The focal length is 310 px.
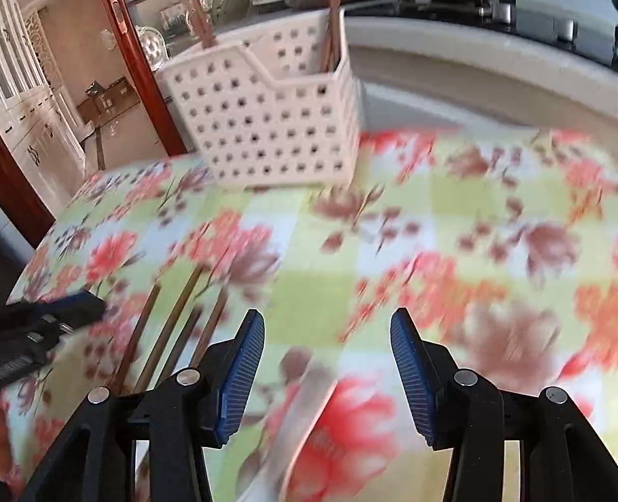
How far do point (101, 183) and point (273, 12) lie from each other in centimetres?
93.4

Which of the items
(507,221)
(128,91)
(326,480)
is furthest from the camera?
(128,91)

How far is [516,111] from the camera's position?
31.2cm

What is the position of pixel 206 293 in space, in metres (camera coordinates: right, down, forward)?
(-0.080, 0.033, 0.234)

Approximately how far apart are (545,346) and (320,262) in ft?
0.547

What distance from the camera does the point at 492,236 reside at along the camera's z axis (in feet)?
0.678

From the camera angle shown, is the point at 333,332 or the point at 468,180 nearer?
the point at 333,332

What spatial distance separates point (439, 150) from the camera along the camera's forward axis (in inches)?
11.26

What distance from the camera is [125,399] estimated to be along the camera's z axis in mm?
74

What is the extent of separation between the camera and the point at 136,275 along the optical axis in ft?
0.876

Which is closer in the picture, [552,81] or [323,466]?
[323,466]

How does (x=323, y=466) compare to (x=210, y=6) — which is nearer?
(x=323, y=466)

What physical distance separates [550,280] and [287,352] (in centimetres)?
18.6

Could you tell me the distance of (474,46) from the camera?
0.918 ft

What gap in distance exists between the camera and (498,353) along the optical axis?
0.501ft

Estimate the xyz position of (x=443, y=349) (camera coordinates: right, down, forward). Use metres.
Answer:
(0.043, 0.032, 0.091)

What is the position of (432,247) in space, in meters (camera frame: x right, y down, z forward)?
(0.089, -0.002, 0.214)

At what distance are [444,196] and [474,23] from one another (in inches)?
12.97

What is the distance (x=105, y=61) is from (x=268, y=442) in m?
6.208

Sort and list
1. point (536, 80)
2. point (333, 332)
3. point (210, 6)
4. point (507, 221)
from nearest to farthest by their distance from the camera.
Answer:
point (333, 332) → point (507, 221) → point (536, 80) → point (210, 6)

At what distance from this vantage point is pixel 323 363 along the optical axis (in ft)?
0.586

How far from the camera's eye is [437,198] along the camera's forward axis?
24.4 centimetres

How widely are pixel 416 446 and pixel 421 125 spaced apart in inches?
19.14
